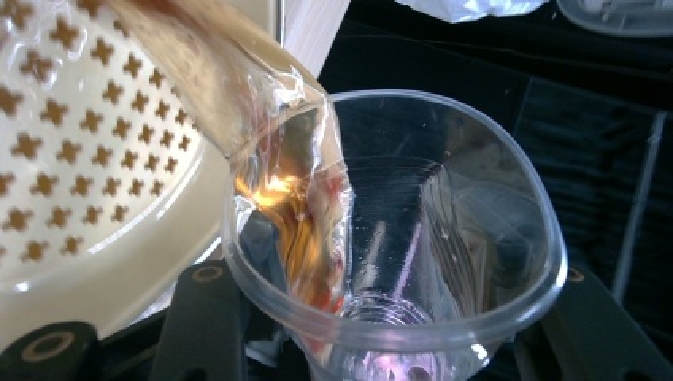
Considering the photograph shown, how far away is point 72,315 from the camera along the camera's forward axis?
0.112 metres

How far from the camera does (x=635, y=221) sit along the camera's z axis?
144.8 centimetres

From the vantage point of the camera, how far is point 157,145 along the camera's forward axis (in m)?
0.133

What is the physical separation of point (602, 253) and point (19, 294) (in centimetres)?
189.1

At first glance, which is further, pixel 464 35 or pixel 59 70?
pixel 464 35

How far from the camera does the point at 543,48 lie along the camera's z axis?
4.763 ft

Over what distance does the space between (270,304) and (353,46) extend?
1815mm

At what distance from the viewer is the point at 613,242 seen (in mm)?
1479

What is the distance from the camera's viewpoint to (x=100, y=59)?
0.100 metres

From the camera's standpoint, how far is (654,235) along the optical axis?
1.426m

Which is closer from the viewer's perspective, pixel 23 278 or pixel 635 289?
pixel 23 278

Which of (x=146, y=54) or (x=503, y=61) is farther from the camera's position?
(x=503, y=61)

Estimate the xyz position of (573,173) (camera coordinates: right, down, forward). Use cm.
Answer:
(104.4, -7.1, 150.4)

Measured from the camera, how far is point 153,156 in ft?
0.437

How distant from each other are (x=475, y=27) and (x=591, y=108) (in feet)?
1.968

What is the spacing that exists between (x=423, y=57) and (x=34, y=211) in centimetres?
170.5

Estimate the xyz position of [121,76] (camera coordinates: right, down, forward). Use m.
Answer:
(-0.068, -0.036, 0.109)
